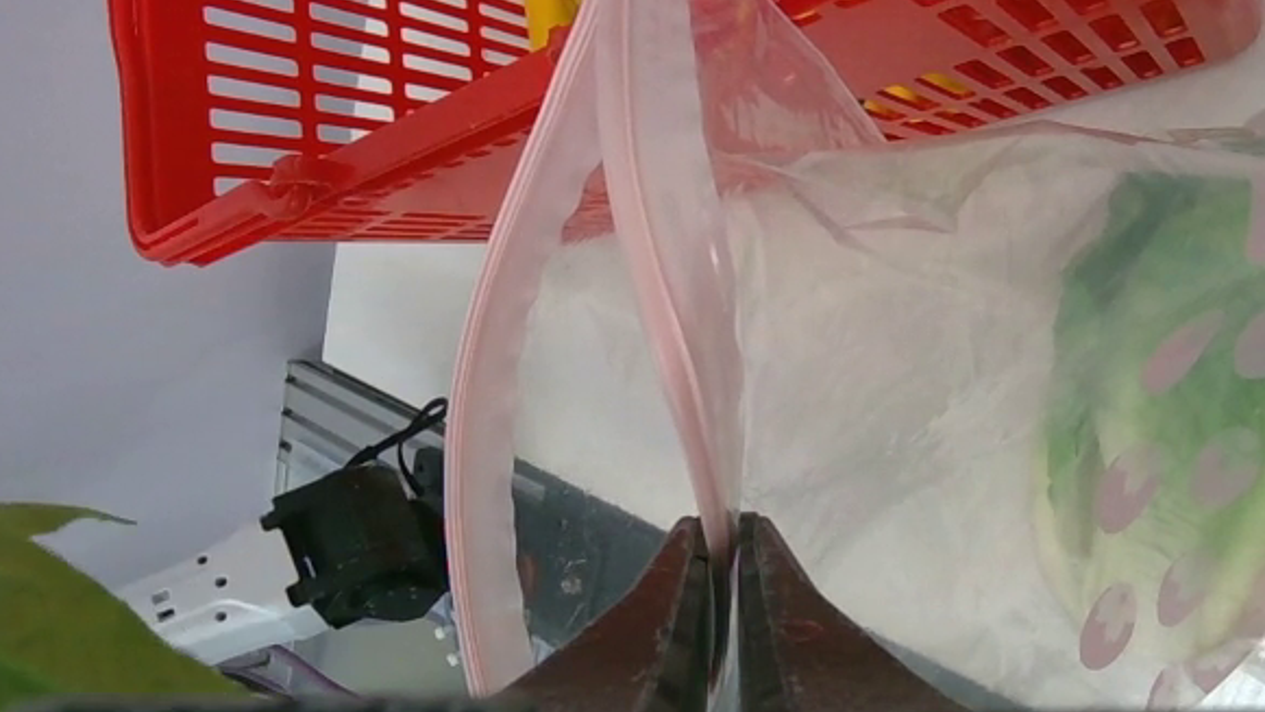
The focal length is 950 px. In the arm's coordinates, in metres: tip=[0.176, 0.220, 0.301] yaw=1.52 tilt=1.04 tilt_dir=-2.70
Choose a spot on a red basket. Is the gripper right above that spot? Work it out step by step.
Red basket: at (334, 81)
Spot straight below the gripper: (1152, 452)
Error right in the image ≈ -0.367 m
Error up in the image ≈ 0.184 m
Image right, in the arm's axes = (cos(yaw), sin(yaw)) = (cos(1.52), sin(1.52)) = (0.051, 0.999)
Image up, in the arm's axes = (-sin(yaw), cos(yaw)) = (-0.999, 0.051)
Move = error right · image right + error up · image up = -0.367 · (0.051, 0.999) + 0.184 · (-0.999, 0.051) = (-0.203, -0.357) m
Goal = tip + move = (0.176, 0.220) + (-0.203, -0.357) = (-0.027, -0.137) m
Distance to move = √((-0.203)² + (-0.357)²) = 0.411 m
Lined up (within 0.02 m)? 0.411 ≥ 0.02, so no
